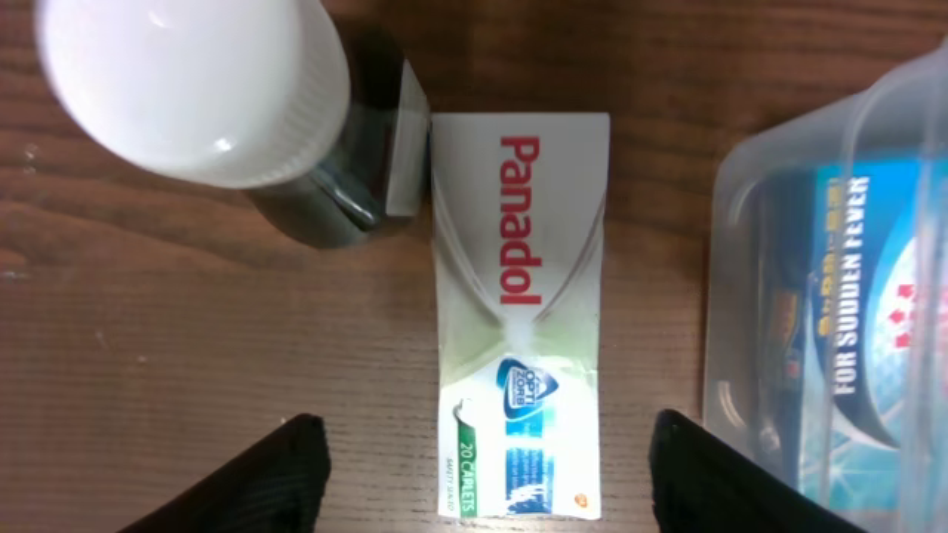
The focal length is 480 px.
distance camera the white cap
(A) 0.036 meters
(B) 0.052 meters
Answer:
(B)
distance camera the white Panadol box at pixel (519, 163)
(A) 0.071 meters
(B) 0.134 meters
Answer:
(B)
Vertical offset of the white cap w.r.t. gripper axis, gripper frame.
(A) 0.067 meters up
(B) 0.067 meters down
Answer:
(A)
right shift needed to reach the white cap?
(A) No
(B) Yes
Answer:
(A)
